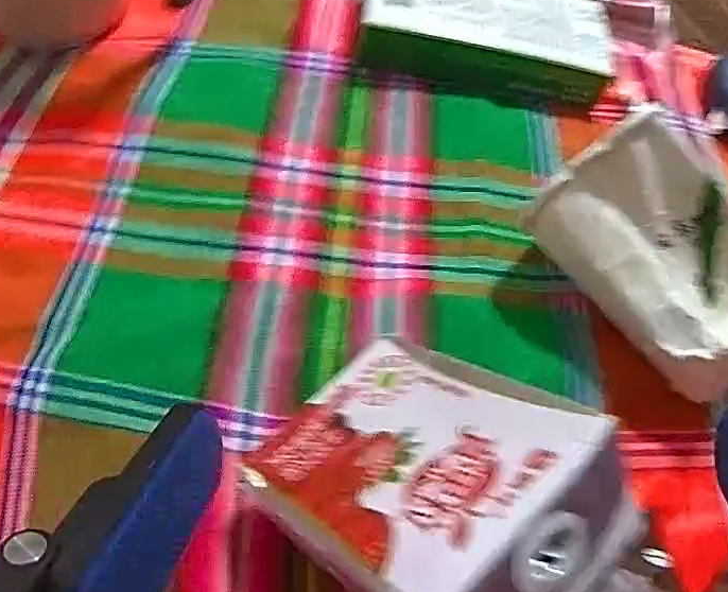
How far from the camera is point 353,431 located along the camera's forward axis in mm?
135

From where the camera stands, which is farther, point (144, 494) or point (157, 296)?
point (157, 296)

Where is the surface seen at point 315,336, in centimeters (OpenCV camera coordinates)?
(-1.4, 1.2, 19.0)

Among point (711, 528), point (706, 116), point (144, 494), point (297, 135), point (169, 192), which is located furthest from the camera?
point (706, 116)

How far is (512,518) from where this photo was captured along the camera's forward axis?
97 millimetres

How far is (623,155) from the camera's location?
17.3cm

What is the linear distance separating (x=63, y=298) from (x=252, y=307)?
0.194ft

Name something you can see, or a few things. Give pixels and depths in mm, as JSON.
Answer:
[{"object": "strawberry milk carton", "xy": [448, 482], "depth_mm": 110}]

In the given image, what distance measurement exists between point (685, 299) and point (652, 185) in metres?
0.035

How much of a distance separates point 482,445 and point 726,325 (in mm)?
101

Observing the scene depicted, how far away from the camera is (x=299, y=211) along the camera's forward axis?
0.216 metres

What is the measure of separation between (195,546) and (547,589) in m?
0.090

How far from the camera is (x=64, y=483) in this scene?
15.3 cm

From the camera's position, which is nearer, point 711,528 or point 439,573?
point 439,573

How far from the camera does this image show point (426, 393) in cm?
13.4

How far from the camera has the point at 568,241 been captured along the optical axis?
0.601 ft

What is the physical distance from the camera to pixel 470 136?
0.811ft

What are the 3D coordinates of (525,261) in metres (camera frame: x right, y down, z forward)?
(0.055, -0.011, 0.216)
